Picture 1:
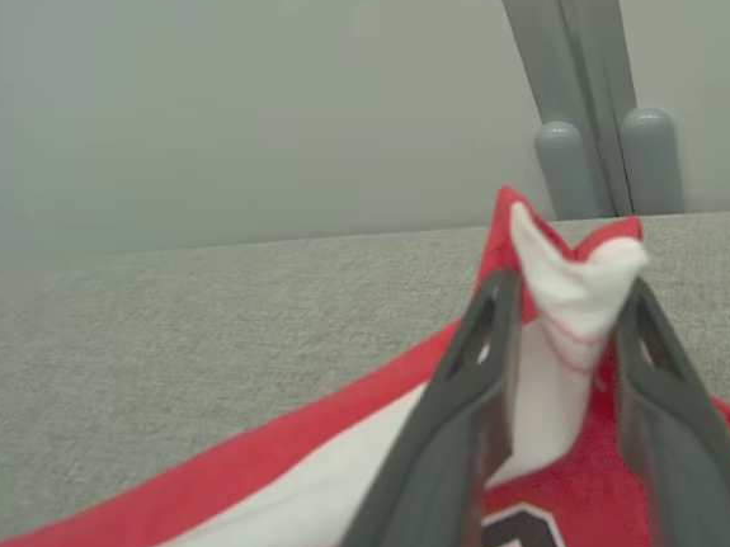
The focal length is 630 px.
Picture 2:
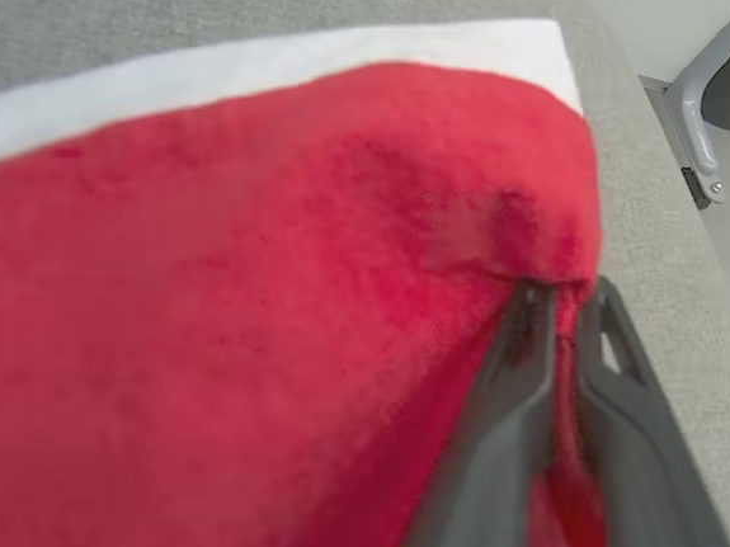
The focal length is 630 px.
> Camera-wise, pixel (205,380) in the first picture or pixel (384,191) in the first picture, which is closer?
Between pixel (205,380) in the first picture and pixel (384,191) in the first picture, the one that comes first in depth is pixel (205,380) in the first picture.
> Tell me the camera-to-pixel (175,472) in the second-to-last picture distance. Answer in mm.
Along the camera's viewing axis, pixel (175,472) in the second-to-last picture is 182 mm out.
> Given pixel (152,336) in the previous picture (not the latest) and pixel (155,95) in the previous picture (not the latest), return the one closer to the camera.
The nearer to the camera, of pixel (152,336) in the previous picture (not the latest) and pixel (155,95) in the previous picture (not the latest), is pixel (152,336) in the previous picture (not the latest).
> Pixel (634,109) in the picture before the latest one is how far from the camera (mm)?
Relative to the camera, pixel (634,109) in the picture before the latest one sits at a depth of 426 mm.
